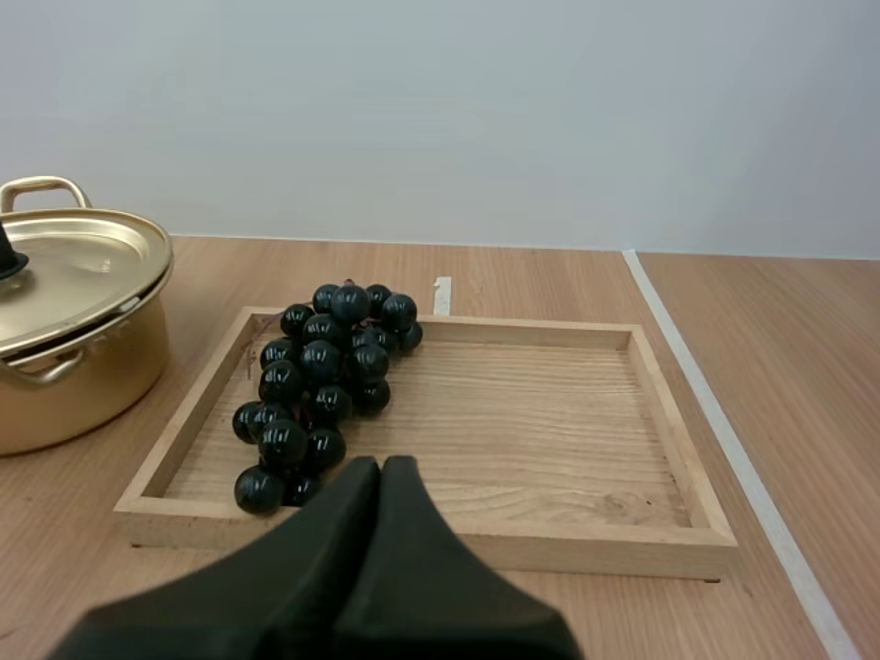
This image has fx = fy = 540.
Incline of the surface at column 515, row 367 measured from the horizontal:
0 degrees
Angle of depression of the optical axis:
36 degrees
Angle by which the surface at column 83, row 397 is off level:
76 degrees
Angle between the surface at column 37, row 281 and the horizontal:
8 degrees
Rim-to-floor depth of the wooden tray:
0.6 inches
